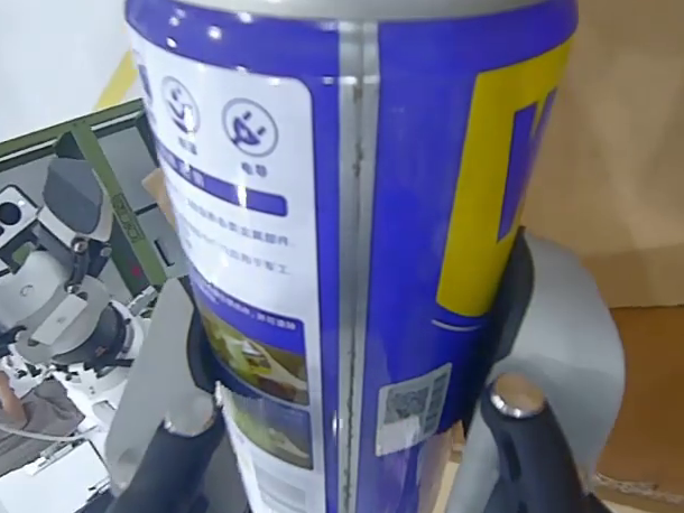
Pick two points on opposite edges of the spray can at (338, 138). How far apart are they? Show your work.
Actual size ≈ 5.6 cm
Endpoints: (155, 138), (541, 138)
Size in the image = 541 − 155 = 386 px
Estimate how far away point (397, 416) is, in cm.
10.3
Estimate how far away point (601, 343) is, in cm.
9.0
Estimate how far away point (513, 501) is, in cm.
7.6
